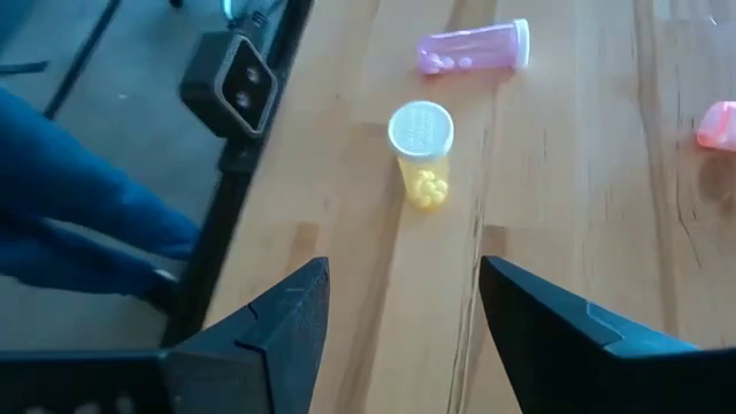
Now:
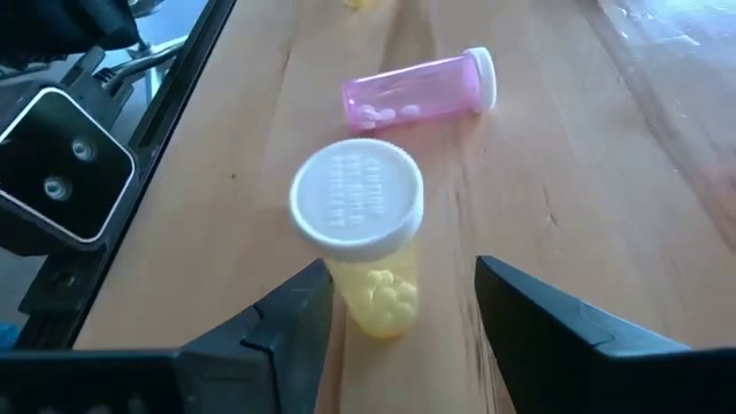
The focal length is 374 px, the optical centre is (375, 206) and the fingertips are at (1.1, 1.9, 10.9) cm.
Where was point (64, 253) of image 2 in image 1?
[238, 137]
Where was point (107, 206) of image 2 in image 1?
[260, 111]
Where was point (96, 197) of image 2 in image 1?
[257, 105]
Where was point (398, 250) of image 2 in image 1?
[437, 163]
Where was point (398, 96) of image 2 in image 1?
[458, 50]
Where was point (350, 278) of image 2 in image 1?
[408, 173]
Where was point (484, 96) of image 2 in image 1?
[519, 58]
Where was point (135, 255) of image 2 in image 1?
[277, 144]
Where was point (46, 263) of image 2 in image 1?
[228, 142]
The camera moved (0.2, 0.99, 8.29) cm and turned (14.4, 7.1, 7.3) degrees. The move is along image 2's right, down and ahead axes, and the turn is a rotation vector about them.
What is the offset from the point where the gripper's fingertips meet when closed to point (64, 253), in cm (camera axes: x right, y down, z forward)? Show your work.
Same point in image 1: (238, 137)
Lens distortion: small
Without the rotation = (238, 137) rotated by (-14.4, -7.1, -7.3) degrees = (182, 252)
Parallax in x = 182 - 64 = 118 px
Pixels from centre = 182 - 375 = -193 px
Depth = (focal length * move right - pixels from centre * move ahead) / parallax = (374 * 0.2 - (-193) * 8.29) / 118 = (74.8 - (-1599.97)) / 118 = 1674.77 / 118 = 14.2 cm
Right of the camera: about -12.0 cm
Down from the camera: about 1.8 cm
From the fingertips = (right, down, depth) - fingertips = (-12.0, 1.8, 14.2) - (1.1, 1.9, 10.9) = (-13.1, -0.1, 3.3) cm
Would closing now pinch that exact spot? no
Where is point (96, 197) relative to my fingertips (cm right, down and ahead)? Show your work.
Same point in image 1: (257, 105)
Lens distortion: small
Without the rotation = (257, 105) rotated by (-14.4, -7.1, -7.3) degrees = (202, 218)
Parallax in x = 202 - 96 = 106 px
Pixels from centre = 202 - 375 = -173 px
Depth = (focal length * move right - pixels from centre * move ahead) / parallax = (374 * 0.2 - (-173) * 8.29) / 106 = (74.8 - (-1434.17)) / 106 = 1508.97 / 106 = 14.2 cm
Right of the camera: about -10.8 cm
Down from the camera: about -0.4 cm
From the fingertips = (right, down, depth) - fingertips = (-10.8, -0.4, 14.2) - (1.1, 1.9, 10.9) = (-11.9, -2.3, 3.3) cm
Would closing now pinch that exact spot? no
